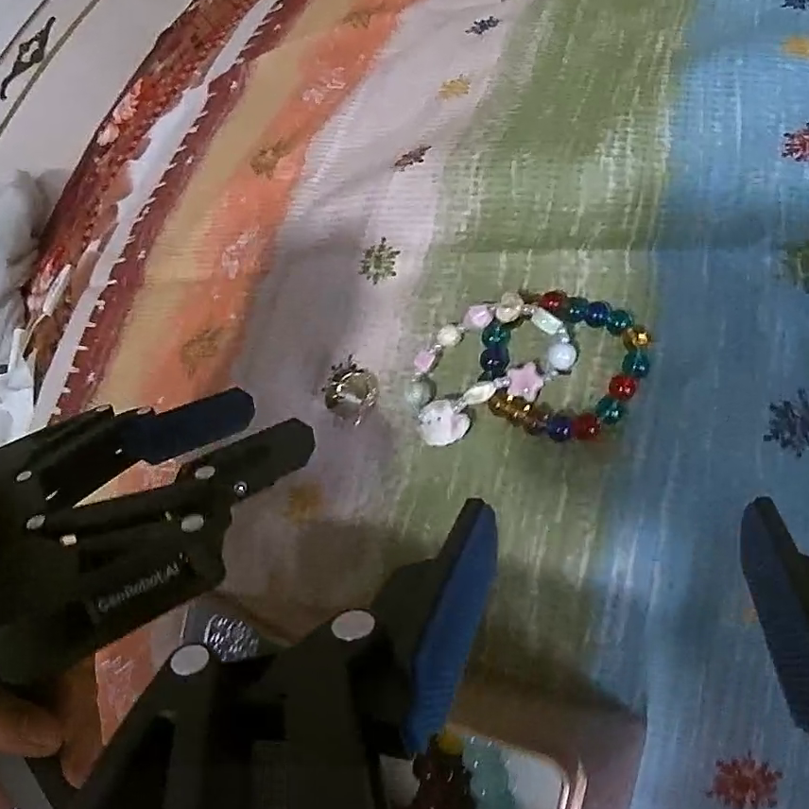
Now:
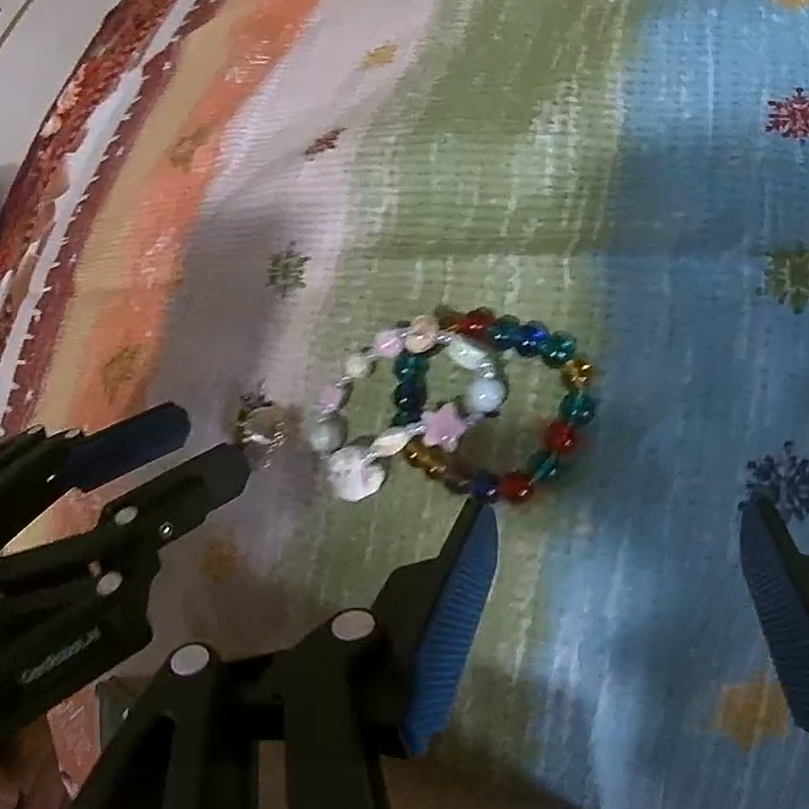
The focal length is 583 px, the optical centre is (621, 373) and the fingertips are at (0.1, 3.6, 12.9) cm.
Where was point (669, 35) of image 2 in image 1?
[705, 80]
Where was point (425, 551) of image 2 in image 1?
[506, 482]
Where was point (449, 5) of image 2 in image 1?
[517, 47]
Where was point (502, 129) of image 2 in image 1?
[572, 152]
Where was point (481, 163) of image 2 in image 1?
[555, 178]
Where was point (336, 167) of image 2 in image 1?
[425, 178]
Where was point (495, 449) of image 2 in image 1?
[568, 398]
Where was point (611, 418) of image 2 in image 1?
[662, 372]
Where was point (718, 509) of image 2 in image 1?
[747, 442]
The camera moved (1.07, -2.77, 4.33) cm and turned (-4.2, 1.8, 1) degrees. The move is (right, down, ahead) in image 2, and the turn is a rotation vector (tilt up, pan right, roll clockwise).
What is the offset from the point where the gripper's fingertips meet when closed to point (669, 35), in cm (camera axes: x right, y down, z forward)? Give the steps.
Match in image 1: (705, 80)
Lens distortion: too large to triangulate
Depth: about 19.0 cm
Right of the camera: about 1.8 cm
Down from the camera: about -12.6 cm
Offset = (right, down, depth) - fingertips = (1.8, -12.6, 19.0) - (0.1, 3.6, 12.9) = (1.7, -16.2, 6.1) cm
Would closing now pinch that exact spot? no
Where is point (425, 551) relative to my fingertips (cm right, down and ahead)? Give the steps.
Match in image 1: (506, 482)
Lens distortion: too large to triangulate
Depth: about 16.2 cm
Right of the camera: about -5.9 cm
Down from the camera: about 5.4 cm
Offset = (right, down, depth) - fingertips = (-5.9, 5.4, 16.2) - (0.1, 3.6, 12.9) = (-6.0, 1.8, 3.3) cm
Would closing now pinch that exact spot? no
